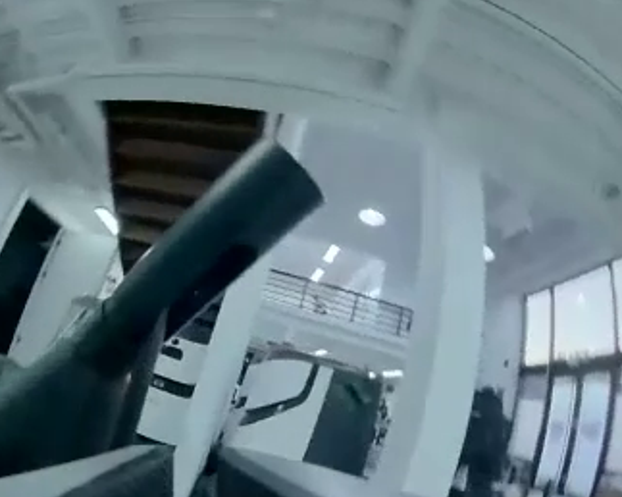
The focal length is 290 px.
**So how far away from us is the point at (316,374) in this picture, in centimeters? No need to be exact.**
144 centimeters

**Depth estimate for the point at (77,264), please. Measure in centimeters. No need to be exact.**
296 centimeters

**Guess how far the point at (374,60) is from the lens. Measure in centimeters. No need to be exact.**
172 centimeters

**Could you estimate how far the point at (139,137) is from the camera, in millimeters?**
2089 millimeters

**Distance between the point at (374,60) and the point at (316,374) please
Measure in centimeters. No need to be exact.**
179 centimeters

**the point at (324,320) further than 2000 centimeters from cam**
No

